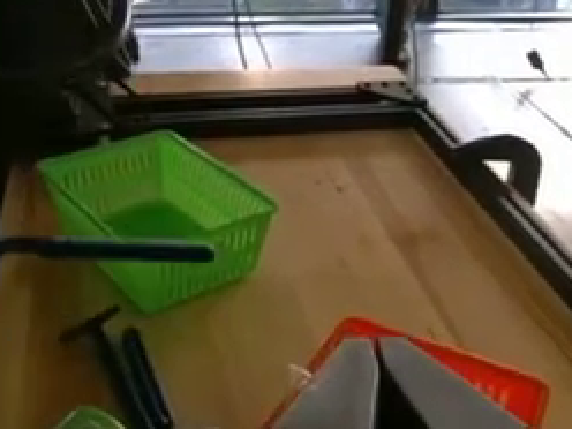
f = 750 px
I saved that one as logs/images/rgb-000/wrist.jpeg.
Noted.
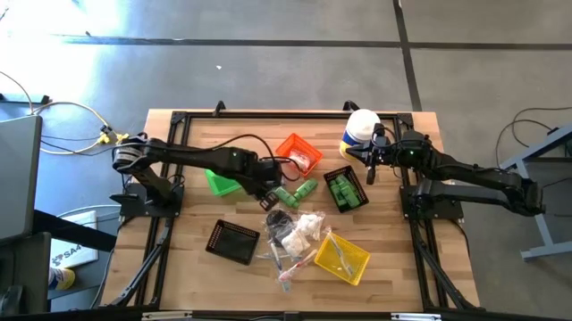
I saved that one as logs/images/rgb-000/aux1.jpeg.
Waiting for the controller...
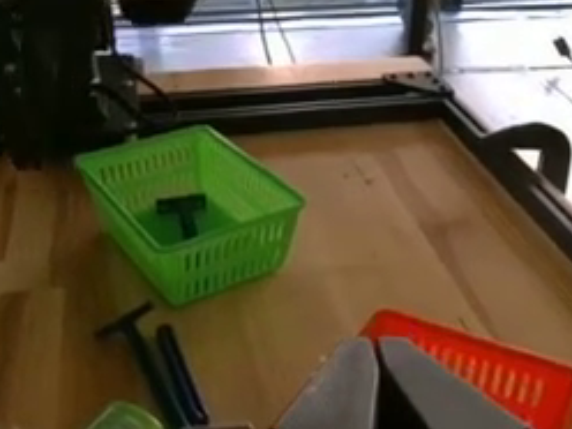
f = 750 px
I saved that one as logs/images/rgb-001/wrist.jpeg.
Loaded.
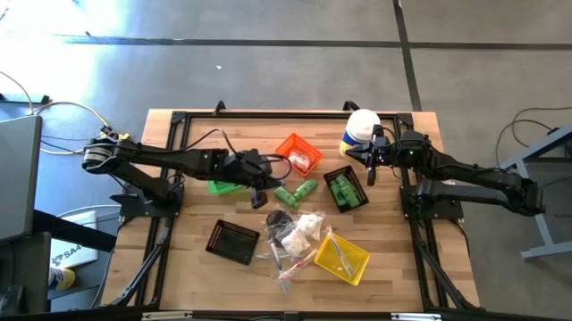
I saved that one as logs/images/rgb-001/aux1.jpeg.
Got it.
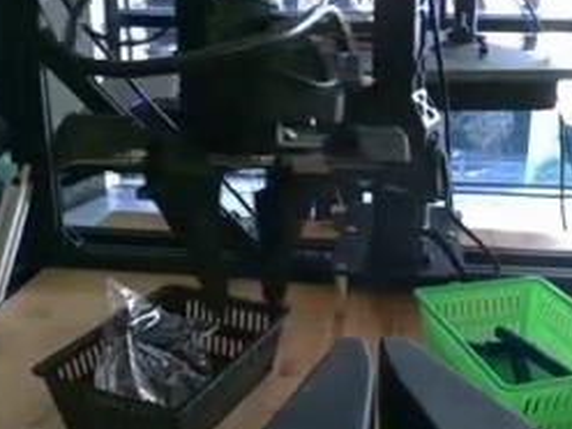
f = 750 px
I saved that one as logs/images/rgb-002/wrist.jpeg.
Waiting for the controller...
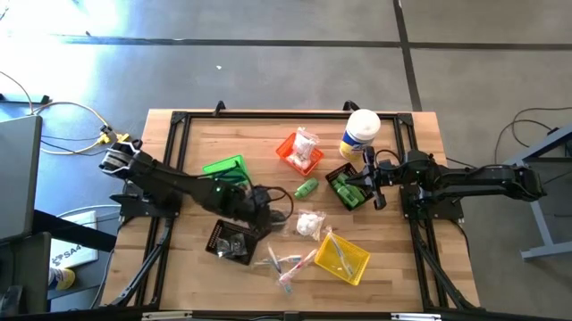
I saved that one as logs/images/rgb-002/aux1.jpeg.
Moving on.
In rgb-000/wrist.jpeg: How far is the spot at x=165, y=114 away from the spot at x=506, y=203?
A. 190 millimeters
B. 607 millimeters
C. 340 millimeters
C
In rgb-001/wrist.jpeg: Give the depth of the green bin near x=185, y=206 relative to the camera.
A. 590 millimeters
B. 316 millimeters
A
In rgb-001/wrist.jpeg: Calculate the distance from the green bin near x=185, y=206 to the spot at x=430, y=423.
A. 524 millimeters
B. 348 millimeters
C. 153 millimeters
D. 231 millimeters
A
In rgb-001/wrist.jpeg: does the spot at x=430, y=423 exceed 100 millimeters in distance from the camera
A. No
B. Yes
A
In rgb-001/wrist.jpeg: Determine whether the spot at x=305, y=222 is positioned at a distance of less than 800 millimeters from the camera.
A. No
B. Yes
B
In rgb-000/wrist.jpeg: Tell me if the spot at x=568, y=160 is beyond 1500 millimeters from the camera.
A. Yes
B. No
A
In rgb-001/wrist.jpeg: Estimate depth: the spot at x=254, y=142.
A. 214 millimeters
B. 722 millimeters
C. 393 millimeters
B
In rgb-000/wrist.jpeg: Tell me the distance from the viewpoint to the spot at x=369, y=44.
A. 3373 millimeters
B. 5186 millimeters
A
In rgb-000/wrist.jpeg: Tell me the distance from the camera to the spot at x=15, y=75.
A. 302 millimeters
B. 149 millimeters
A
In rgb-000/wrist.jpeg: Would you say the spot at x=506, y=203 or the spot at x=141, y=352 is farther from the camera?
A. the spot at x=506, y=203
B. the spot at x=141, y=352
A
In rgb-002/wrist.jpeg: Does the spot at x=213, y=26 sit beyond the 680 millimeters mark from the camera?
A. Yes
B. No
B
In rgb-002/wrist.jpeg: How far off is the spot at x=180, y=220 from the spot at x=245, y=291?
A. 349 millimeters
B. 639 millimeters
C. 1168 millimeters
A
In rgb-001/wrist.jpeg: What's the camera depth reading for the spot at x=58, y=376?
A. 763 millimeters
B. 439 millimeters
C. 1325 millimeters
B
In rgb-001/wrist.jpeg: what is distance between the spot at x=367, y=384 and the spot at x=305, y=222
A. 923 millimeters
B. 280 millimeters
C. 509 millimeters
C
